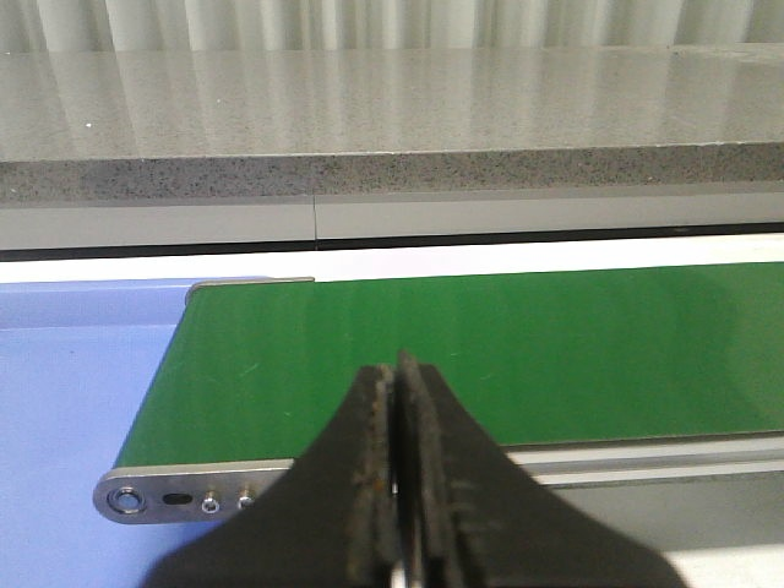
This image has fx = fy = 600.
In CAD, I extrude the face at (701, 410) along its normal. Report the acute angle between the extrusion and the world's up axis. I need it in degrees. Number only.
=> 1
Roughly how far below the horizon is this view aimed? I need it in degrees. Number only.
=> 31
